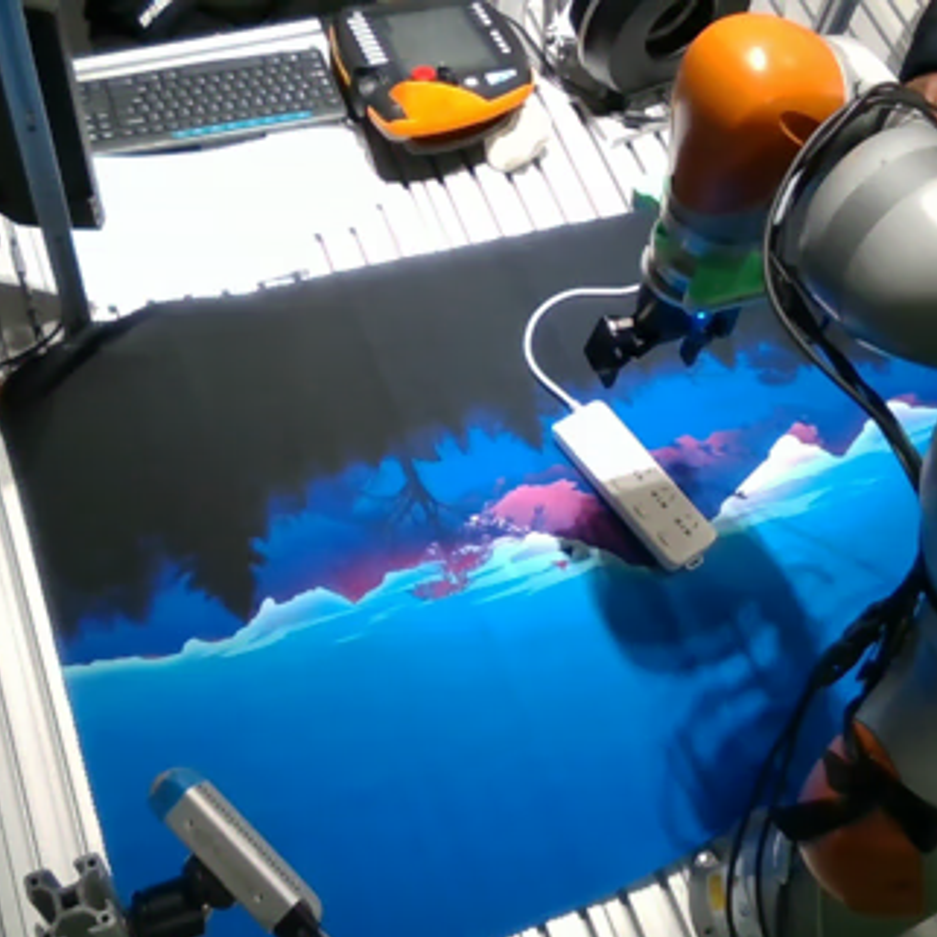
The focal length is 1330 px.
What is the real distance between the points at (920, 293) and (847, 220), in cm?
7.2
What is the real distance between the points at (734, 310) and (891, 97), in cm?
31.0
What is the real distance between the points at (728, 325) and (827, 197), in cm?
41.2
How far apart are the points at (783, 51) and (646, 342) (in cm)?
35.6
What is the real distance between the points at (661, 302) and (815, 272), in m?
0.308
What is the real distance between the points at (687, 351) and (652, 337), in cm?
10.1
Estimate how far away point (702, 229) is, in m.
1.082
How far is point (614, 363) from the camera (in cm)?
128.3
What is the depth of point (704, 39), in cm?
97.6
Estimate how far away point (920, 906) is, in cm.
96.4
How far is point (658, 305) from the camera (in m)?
1.206
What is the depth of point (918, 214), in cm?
83.3
